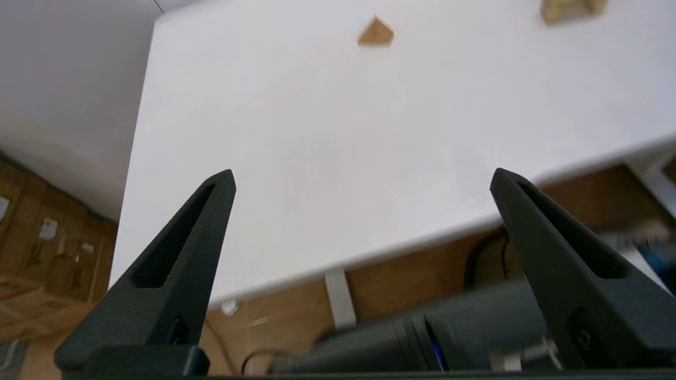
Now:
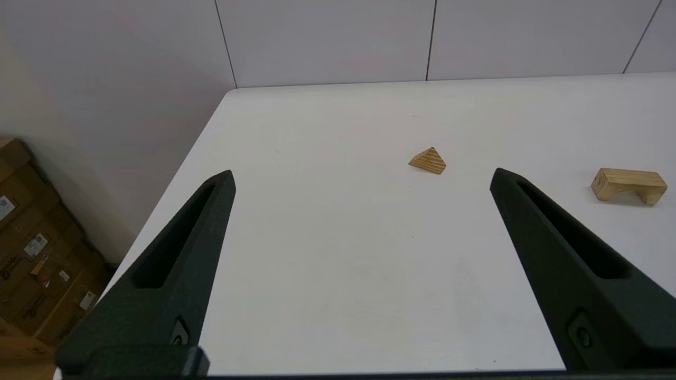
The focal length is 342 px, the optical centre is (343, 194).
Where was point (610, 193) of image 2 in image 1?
[558, 10]
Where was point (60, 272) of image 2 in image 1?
[83, 246]
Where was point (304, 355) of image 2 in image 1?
[300, 241]
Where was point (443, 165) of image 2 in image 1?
[391, 33]
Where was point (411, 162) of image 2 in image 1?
[359, 40]
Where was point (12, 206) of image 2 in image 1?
[7, 200]
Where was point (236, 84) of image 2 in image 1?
[161, 8]
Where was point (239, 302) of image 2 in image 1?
[234, 217]
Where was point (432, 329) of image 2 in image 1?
[403, 190]
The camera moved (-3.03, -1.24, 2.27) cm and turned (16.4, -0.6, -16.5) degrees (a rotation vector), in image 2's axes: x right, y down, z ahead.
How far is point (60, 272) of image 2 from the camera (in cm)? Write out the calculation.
In image 1: (83, 246)
Lens distortion: small
With the camera's turn undone = (83, 246) rotated by (-16.4, 0.6, 16.5) degrees = (56, 268)
Disparity in x = 56 − 60 = -4 px, too small to triangulate
Depth by eye ≈ 104.2 cm
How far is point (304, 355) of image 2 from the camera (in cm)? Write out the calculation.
In image 1: (300, 241)
Lens distortion: small
With the camera's turn undone = (300, 241) rotated by (-16.4, 0.6, 16.5) degrees = (273, 331)
Disparity in x = 273 − 304 = -31 px
Pixels from centre = 273 − 343 = -70 px
Depth = (focal length × move right − pixels from centre × move ahead) ÷ disparity = (342 × (-3.03) − (-70) × 2.27) ÷ (-31) = (-1036.26 − (-158.9)) ÷ (-31) = -877.36 ÷ (-31) = 28.3 cm
